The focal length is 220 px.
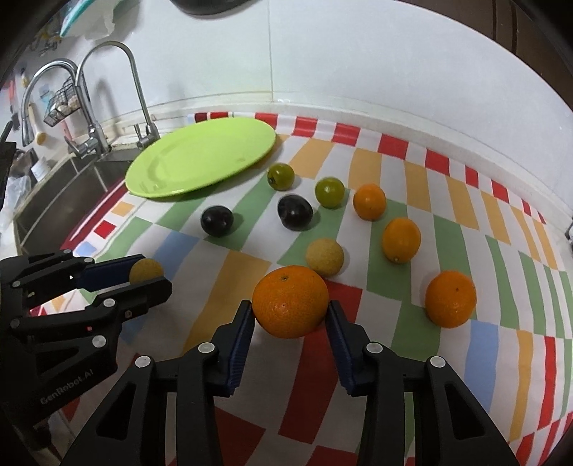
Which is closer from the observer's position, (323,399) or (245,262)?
(323,399)

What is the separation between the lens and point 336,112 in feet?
0.931

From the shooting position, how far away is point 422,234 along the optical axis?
0.182 m

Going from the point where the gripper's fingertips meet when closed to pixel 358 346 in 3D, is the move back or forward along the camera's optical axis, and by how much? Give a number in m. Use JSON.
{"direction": "back", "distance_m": 0.054}

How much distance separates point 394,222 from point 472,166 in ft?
0.832

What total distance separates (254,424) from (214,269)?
0.114 m

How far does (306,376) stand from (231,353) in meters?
0.064

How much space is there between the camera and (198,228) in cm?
19.0

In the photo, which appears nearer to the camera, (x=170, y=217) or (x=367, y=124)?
(x=170, y=217)

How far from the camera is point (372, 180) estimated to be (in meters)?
0.233

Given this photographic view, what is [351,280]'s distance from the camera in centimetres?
15.5

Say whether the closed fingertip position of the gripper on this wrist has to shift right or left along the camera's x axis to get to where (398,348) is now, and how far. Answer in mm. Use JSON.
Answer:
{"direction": "right", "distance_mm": 70}

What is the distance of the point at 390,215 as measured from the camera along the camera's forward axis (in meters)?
0.197

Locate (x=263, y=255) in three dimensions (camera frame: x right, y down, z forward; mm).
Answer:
(-21, 7, 170)

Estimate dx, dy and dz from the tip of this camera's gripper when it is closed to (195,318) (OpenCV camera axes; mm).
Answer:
(-66, 13, 8)

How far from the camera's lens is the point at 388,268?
0.526ft

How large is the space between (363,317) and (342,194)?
109 mm

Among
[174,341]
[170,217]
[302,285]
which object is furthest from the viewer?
[170,217]

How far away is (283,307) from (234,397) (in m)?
0.068

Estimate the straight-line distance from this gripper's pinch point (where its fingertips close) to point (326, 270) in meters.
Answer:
0.035

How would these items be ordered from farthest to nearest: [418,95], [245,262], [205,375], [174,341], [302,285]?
[418,95], [245,262], [174,341], [302,285], [205,375]

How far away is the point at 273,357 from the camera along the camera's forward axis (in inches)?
4.79

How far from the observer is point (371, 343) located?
7.5cm

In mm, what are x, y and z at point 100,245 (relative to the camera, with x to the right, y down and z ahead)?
(-213, -1, 181)

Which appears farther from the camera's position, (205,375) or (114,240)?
(114,240)

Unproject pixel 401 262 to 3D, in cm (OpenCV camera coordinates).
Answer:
(8.6, 1.2, 15.4)

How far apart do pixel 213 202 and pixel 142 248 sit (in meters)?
0.086
